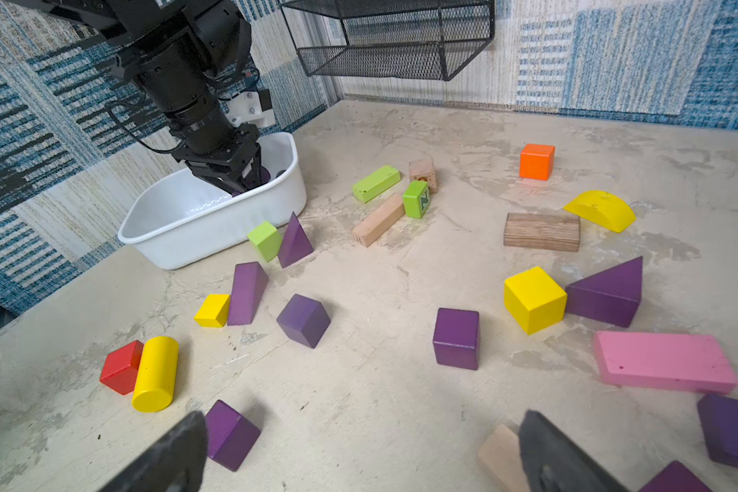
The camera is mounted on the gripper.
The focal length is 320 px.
[INFO] distance, fingertips to the wedge at (247,292): 0.273 m
[INFO] TCP to the cube at (231,433) along tool axis: 0.082 m
[INFO] sideways alignment to the white storage bin at (210,247): 0.204 m left
[INFO] fingers to the pink bar at (663,360) forward along the gripper's axis: 0.084 m
[INFO] the white storage bin at (210,247) depth estimate: 0.413 m
